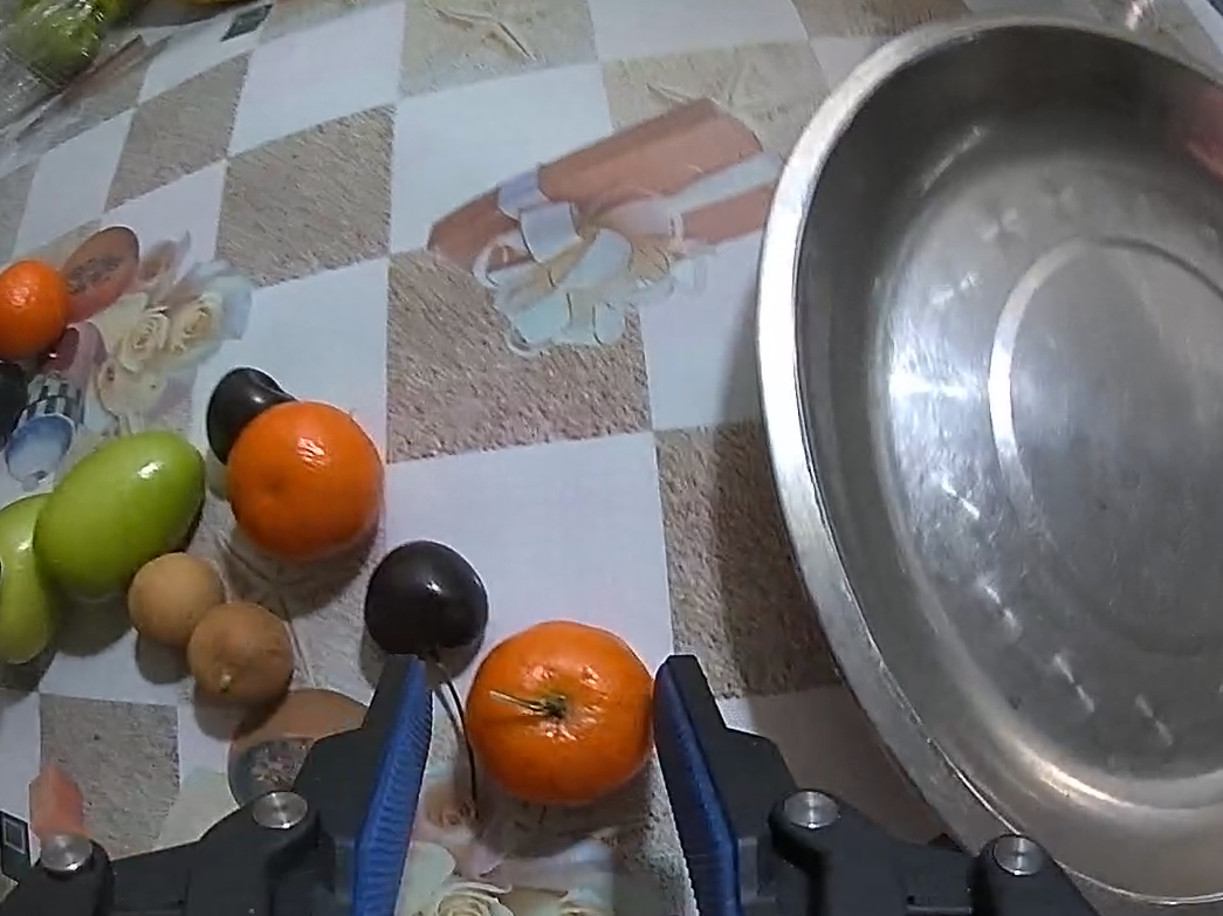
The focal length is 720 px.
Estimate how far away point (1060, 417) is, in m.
0.140
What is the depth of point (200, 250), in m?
0.216
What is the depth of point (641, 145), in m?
0.183
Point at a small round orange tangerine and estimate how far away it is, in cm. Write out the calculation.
Location: (301, 466)
Edge pixels: (304, 401), (304, 559)
Size in pixels = 559 - 401 = 158 px
Physical size: about 3.5 cm
Distance from the camera = focal length * physical size / size in pixels = 720 * 3.5 / 158 = 15.9 cm
